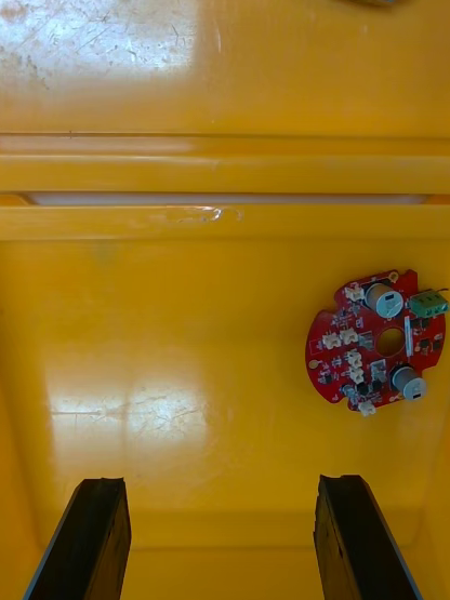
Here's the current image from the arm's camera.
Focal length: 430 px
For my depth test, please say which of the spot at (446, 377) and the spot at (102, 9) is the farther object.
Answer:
spot at (446, 377)
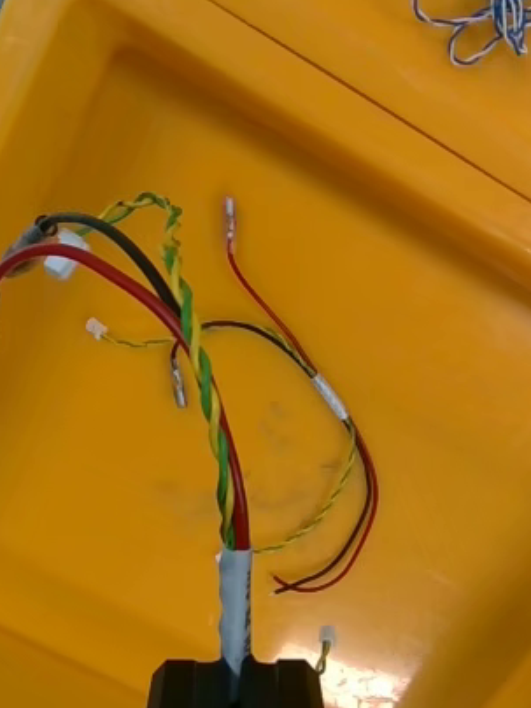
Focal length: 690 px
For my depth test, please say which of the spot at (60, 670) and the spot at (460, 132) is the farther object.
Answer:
spot at (60, 670)
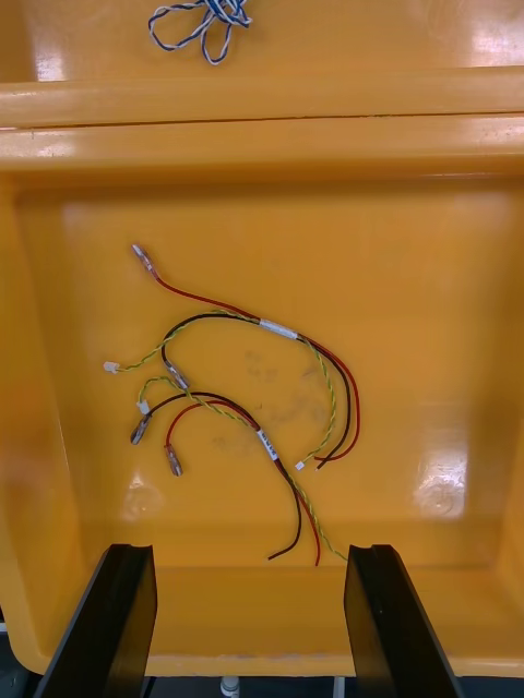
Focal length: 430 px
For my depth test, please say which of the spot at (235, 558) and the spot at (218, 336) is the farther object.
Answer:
spot at (235, 558)
